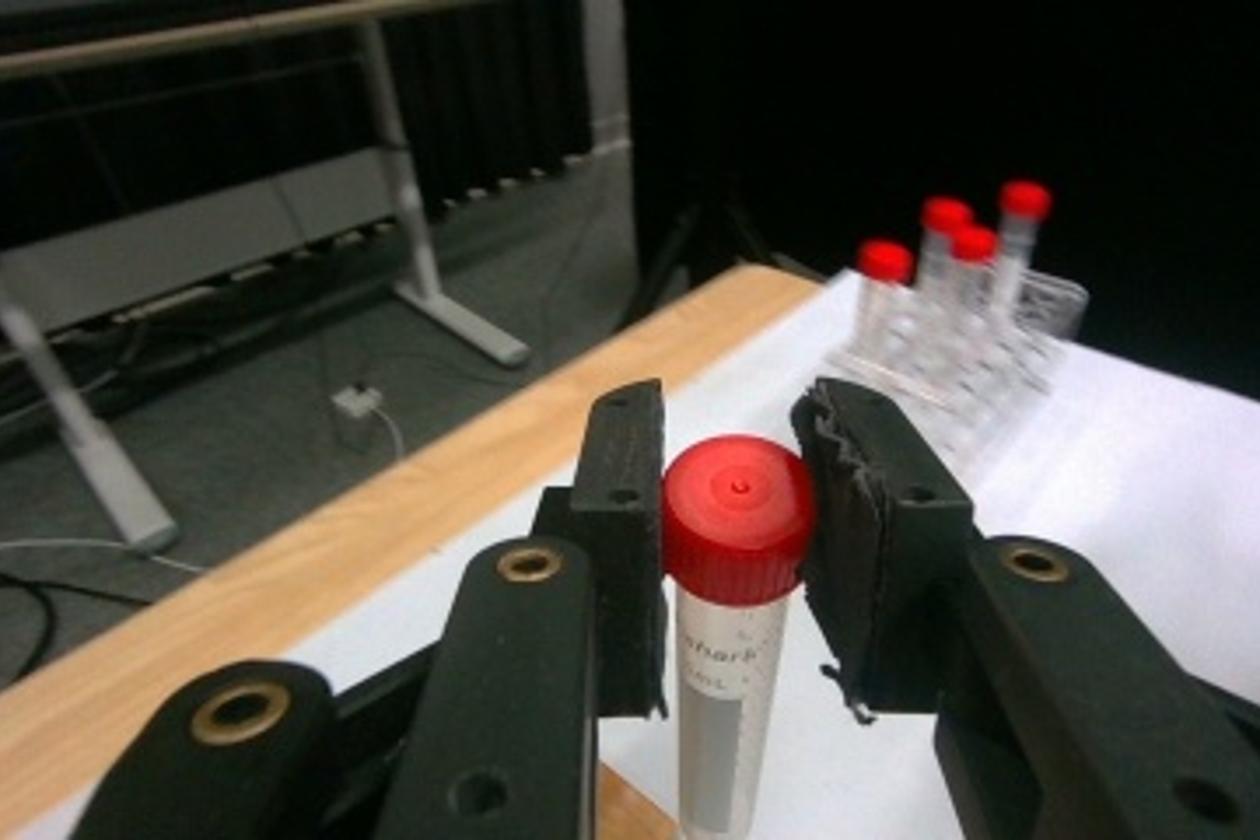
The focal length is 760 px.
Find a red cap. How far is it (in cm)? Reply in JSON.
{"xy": [740, 495], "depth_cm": 8.6}
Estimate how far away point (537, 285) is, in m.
1.935
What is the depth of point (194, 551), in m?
1.237
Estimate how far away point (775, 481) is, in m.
0.088
